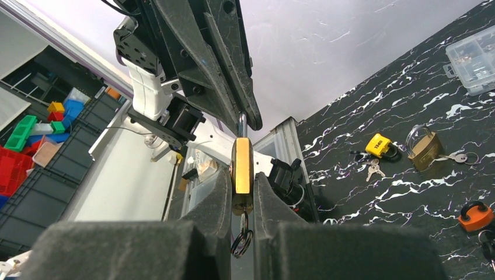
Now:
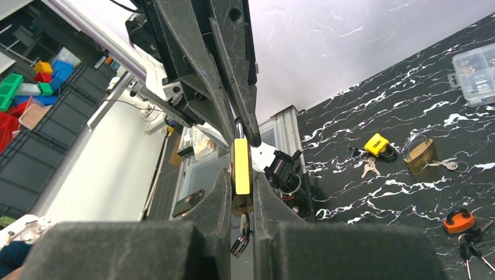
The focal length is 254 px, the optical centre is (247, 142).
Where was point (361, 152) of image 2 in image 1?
[364, 155]
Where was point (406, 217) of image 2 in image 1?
[418, 219]
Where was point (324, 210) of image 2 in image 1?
[330, 220]
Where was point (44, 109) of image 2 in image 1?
[56, 147]
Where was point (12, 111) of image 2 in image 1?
[26, 150]
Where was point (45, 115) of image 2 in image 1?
[58, 152]
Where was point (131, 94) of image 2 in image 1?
[132, 121]
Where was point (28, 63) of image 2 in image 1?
[45, 106]
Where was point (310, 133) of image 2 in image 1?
[310, 142]
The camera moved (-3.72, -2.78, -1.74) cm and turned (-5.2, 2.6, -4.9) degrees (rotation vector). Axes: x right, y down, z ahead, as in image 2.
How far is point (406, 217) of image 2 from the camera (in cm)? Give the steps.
In image 1: (418, 219)
Lens distortion: small
With the camera's turn undone = (418, 219) rotated by (5.2, -2.6, 4.9) degrees = (392, 206)
Shift in x = 392 - 406 = -14 px
Pixels from centre = 392 - 247 = 145 px
Depth = (focal length · move right - pixels from centre · move ahead) / shift = (254 · (-3.72) - 145 · (-1.74)) / (-14) = (-944.88 - (-252.3)) / (-14) = -692.58 / (-14) = 49.5 cm
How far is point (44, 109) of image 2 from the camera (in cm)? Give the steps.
In image 1: (56, 147)
Lens distortion: small
With the camera's turn undone = (56, 147) rotated by (5.2, -2.6, 4.9) degrees = (37, 106)
Shift in x = 37 - 44 = -7 px, too small to triangulate
Estimated depth ≈ 208.8 cm
